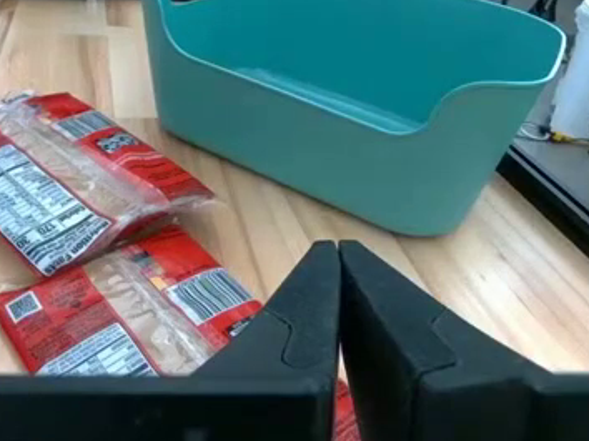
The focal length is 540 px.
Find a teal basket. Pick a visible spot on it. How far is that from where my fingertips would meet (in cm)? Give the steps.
Where the fingertips would meet: at (342, 260), depth ≈ 10.9 cm
Teal basket: at (351, 79), depth ≈ 48.8 cm
Ahead = object depth − fingertip depth = 48.8 − 10.9 = 37.9 cm
Right of the fingertips ≈ 4.6 cm
Down from the fingertips ≈ -9.8 cm
Total distance = √(ahead² + right² + down²) = √(37.9² + 4.6² + (-9.8)²) = 39.4 cm
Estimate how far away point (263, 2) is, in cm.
49.1
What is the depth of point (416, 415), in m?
0.061
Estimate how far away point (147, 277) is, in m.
0.262
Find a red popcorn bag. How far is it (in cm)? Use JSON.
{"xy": [64, 180], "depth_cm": 29.6}
